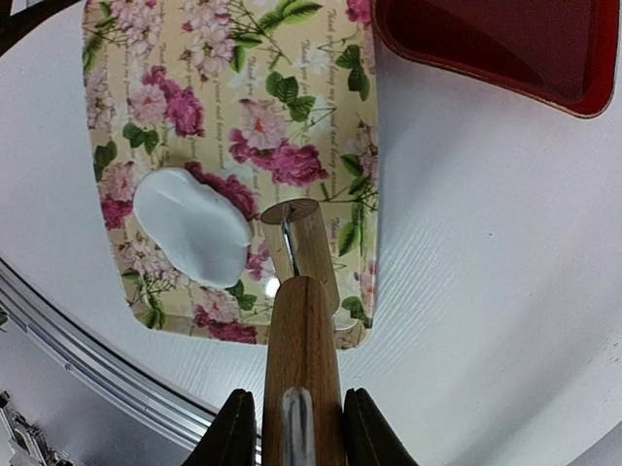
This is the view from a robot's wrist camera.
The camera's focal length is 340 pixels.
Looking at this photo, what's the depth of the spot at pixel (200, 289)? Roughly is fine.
~26 centimeters

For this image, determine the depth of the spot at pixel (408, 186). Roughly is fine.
~21 centimeters

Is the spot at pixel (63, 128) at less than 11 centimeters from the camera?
no

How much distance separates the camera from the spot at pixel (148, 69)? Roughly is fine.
~21 centimeters

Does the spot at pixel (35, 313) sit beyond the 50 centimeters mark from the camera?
no

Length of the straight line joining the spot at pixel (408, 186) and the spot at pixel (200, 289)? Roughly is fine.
~18 centimeters

